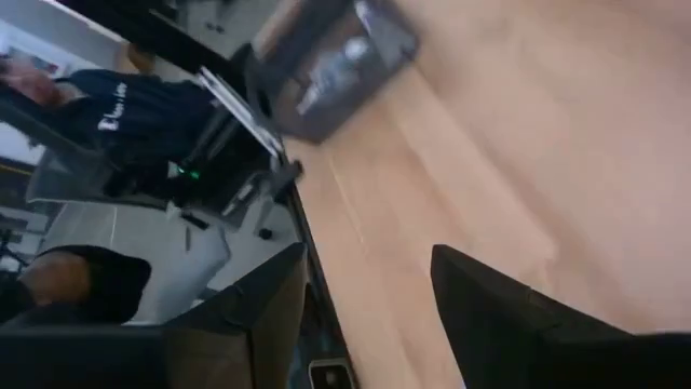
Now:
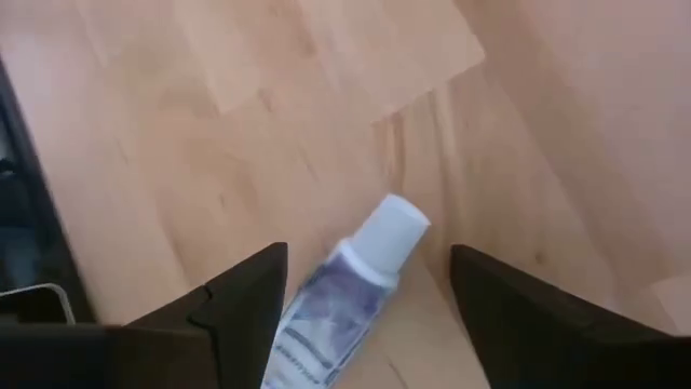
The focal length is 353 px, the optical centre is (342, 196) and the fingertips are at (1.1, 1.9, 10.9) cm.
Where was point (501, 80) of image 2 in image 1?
[568, 266]
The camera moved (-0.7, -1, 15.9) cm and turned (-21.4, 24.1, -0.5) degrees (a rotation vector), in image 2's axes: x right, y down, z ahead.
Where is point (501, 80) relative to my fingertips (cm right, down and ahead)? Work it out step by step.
In image 1: (568, 266)
Lens distortion: small
Corrected for the turn = (568, 266) rotated by (21.4, -24.1, 0.5) degrees = (394, 131)
Disparity in x = 394 - 501 = -107 px
Pixels from centre = 394 - 342 = 52 px
Depth = (focal length * move right - pixels from centre * move ahead) / disparity = (353 * (-0.7) - 52 * 15.9) / (-107) = (-247.1 - 826.8) / (-107) = -1073.9 / (-107) = 10.0 cm
Right of the camera = (x - centre x) * depth / focal length = (501 - 342) * 10.0 / 353 = 4.5 cm
Down from the camera = (y - centre y) * depth / focal length = (80 - 196) * 10.0 / 353 = -3.3 cm
From the fingertips = (right, down, depth) - fingertips = (4.5, -3.3, 10.0) - (1.1, 1.9, 10.9) = (3.4, -5.2, -0.9) cm
Between the fingers? no
